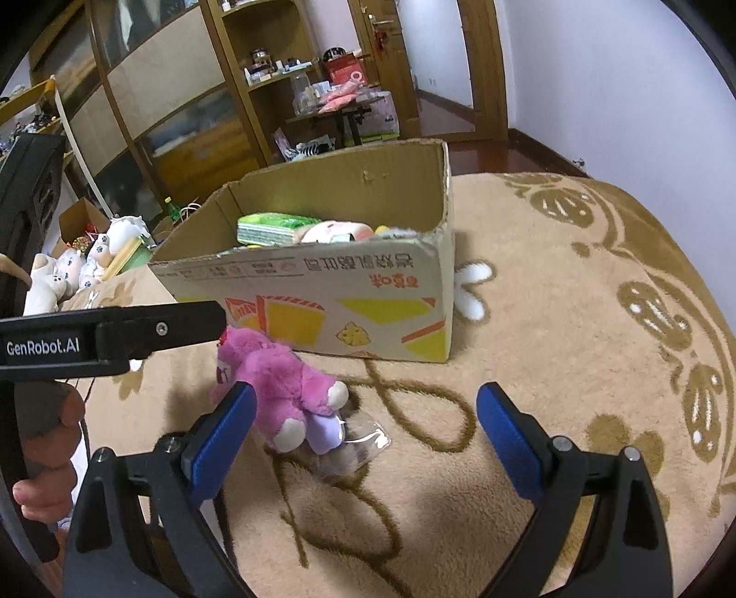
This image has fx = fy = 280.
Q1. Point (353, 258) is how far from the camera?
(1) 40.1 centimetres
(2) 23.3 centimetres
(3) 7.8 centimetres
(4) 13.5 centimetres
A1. 4

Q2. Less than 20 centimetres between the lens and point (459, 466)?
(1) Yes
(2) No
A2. 1

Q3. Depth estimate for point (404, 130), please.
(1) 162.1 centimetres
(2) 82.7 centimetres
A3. 1

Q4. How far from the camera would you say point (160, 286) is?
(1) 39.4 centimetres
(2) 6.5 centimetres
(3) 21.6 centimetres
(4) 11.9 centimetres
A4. 1

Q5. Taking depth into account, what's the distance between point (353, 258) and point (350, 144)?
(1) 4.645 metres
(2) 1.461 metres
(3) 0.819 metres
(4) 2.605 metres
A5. 2

